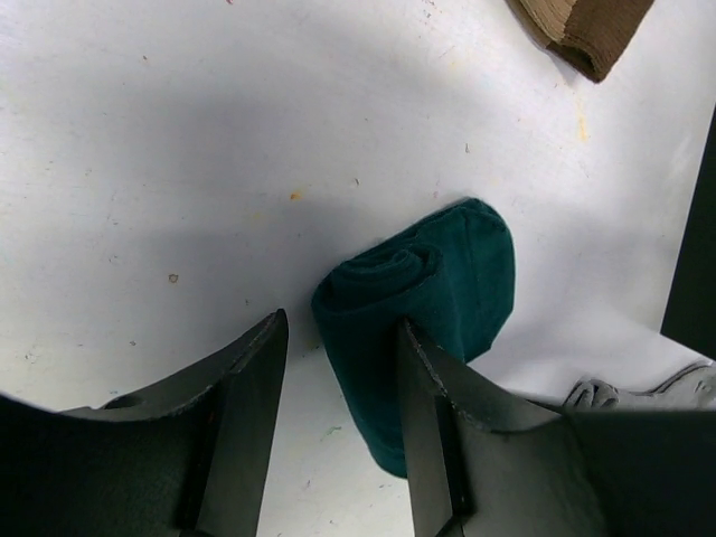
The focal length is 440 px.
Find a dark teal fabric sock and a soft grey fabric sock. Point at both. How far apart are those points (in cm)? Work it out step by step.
Dark teal fabric sock: pixel (443, 274), depth ≈ 15.1 cm
Soft grey fabric sock: pixel (689, 388), depth ≈ 44.7 cm
Offset across the image ≈ 33.6 cm
Depth offset = 44.7 - 15.1 = 29.6 cm
Total distance = √(offset across the image² + depth offset²) = √(33.6² + 29.6²) = 44.8 cm
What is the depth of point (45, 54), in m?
0.09
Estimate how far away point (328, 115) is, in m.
0.13
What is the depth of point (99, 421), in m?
0.04
